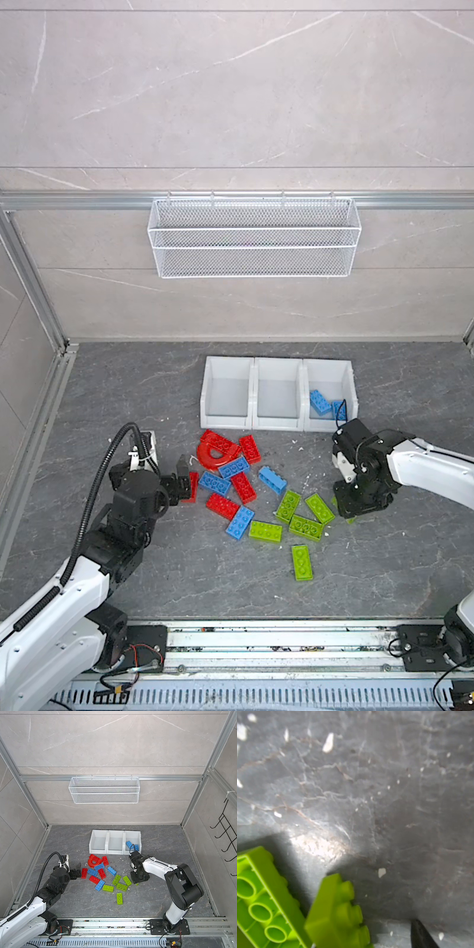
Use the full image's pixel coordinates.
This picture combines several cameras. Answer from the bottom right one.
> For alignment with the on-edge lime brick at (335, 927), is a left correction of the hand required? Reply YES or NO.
YES
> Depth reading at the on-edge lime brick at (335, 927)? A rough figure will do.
Roughly 6 cm from the viewpoint.
